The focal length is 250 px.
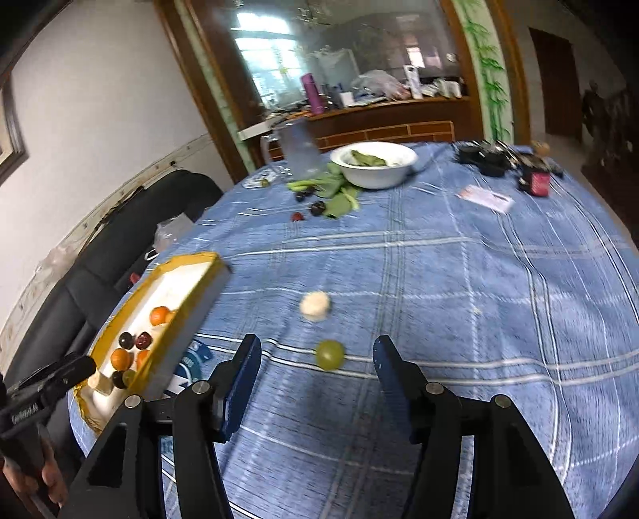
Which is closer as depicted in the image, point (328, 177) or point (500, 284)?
point (500, 284)

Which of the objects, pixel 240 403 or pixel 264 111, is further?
pixel 264 111

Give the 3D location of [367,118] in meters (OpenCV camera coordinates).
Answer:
(0.229, -0.689, 0.900)

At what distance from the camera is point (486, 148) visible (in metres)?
0.305

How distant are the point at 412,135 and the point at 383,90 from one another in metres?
0.242

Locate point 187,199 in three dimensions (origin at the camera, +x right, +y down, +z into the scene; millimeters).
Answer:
(-717, -424, 1189)

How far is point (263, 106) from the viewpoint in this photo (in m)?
1.242

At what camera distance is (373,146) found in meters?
0.422

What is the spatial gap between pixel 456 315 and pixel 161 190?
1404mm

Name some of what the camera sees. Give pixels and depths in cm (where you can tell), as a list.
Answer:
- white bowl [376,166]
- pale round slice [316,306]: 23.2 cm
- green grape [330,354]: 18.6 cm

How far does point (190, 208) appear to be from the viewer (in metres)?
1.201

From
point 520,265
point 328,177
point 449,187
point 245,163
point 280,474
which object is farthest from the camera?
point 245,163

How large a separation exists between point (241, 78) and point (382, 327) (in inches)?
62.11

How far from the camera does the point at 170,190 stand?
3.671 ft

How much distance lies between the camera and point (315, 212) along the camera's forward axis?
15.19 inches

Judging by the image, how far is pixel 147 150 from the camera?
1099 millimetres

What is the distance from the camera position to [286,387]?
192 millimetres

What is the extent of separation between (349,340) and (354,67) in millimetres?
1329
